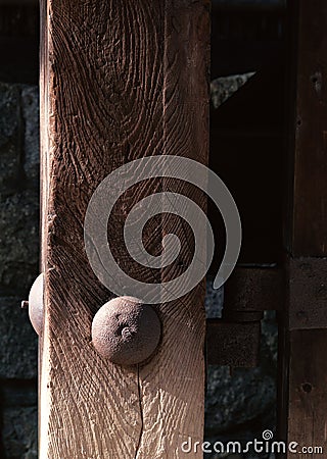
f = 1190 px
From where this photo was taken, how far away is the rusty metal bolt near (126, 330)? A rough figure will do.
1.4 meters
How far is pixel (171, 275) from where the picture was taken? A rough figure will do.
1.4 meters
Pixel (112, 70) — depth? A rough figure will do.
1.4 meters
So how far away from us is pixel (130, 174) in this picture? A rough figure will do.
1.4 meters
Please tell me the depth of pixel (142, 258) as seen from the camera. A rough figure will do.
1.4 meters
